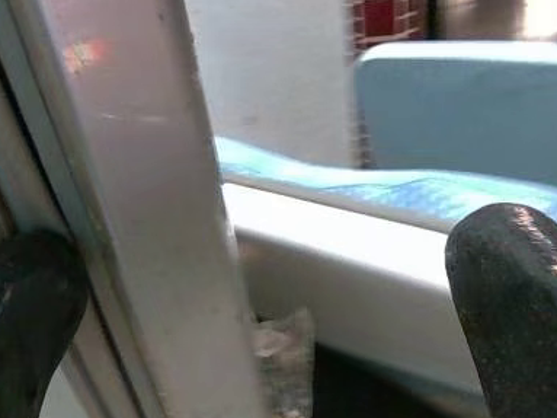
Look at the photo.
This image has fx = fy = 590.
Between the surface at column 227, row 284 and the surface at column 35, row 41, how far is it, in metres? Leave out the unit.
0.061
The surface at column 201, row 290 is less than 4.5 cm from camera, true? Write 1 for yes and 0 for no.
0
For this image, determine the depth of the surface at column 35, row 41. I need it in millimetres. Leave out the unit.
74
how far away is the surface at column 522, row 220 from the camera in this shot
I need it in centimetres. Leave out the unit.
9.0
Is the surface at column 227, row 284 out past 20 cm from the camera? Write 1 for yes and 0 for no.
0
